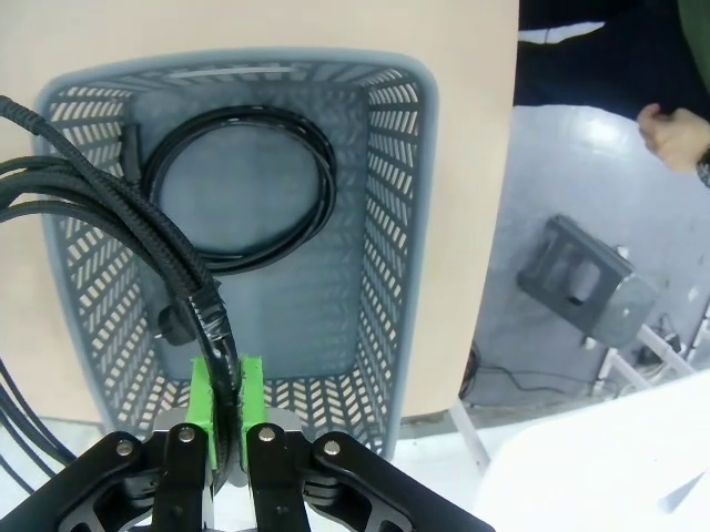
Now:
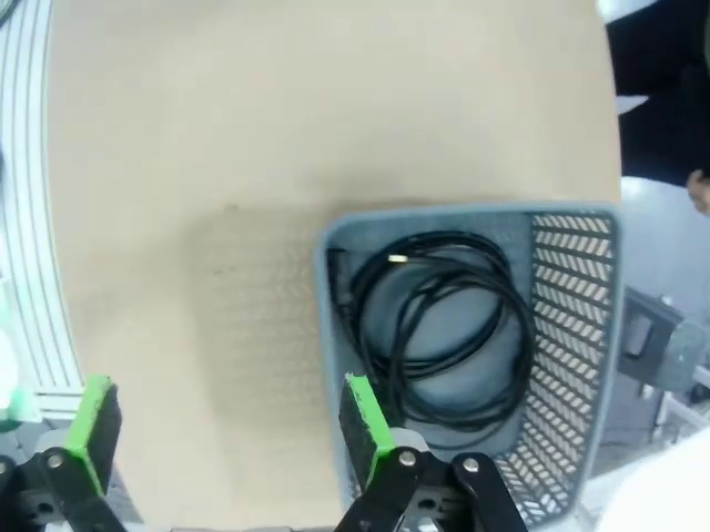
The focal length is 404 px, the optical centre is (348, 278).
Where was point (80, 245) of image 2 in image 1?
out of view
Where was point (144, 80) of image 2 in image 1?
out of view
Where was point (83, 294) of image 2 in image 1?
out of view
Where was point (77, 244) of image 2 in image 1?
out of view
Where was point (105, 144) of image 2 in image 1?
out of view
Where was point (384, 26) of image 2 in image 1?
out of view
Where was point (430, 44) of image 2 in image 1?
out of view
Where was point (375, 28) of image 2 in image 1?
out of view
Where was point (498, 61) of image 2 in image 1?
out of view
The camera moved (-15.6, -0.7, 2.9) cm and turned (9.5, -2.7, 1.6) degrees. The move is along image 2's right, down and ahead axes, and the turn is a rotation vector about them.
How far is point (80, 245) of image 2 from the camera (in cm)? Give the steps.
Match in image 1: out of view, so can't triangulate
Estimated depth ≈ 30.7 cm
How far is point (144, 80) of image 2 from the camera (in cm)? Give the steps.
Match in image 1: out of view, so can't triangulate
Estimated depth ≈ 28.2 cm
